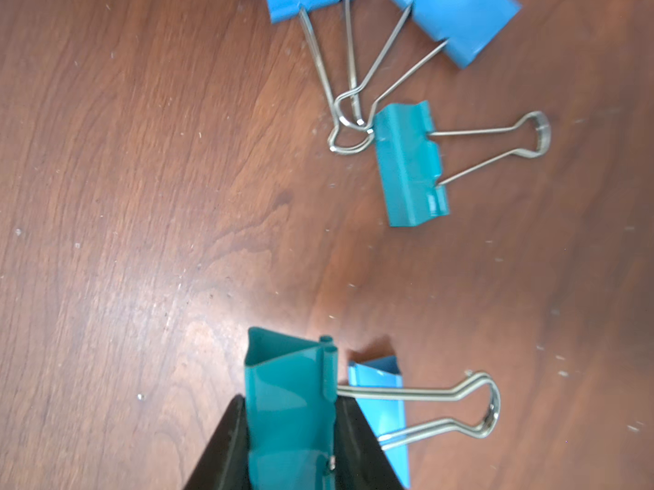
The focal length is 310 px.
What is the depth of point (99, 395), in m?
0.167
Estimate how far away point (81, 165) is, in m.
0.159
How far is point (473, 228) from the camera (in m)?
0.159
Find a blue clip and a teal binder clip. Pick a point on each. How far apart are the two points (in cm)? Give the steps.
Blue clip: at (461, 6), depth ≈ 13.8 cm
Teal binder clip: at (409, 161), depth ≈ 14.0 cm
Gap across the image ≈ 6.8 cm
Depth gap = 14.0 - 13.8 = 0.2 cm
Straight-line distance = √(gap across the image² + depth gap²) = √(6.8² + 0.2²) = 6.8 cm
